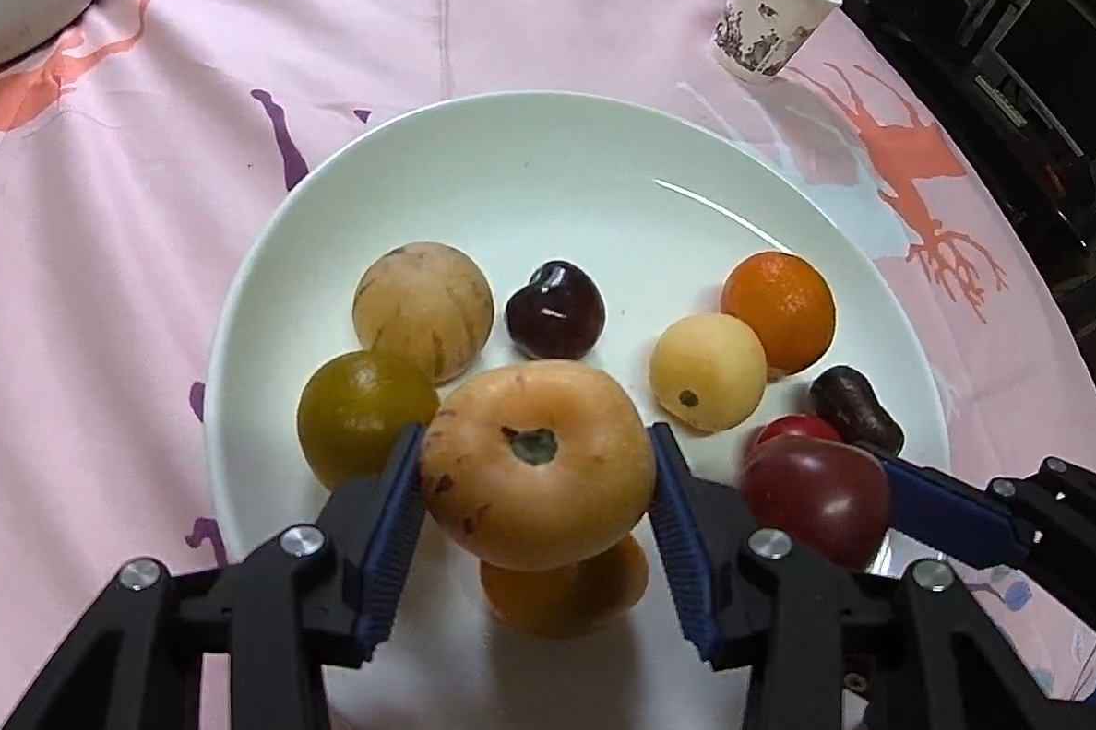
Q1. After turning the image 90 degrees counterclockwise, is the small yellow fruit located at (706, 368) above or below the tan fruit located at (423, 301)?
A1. above

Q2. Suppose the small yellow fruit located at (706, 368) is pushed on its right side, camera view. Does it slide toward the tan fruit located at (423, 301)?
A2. yes

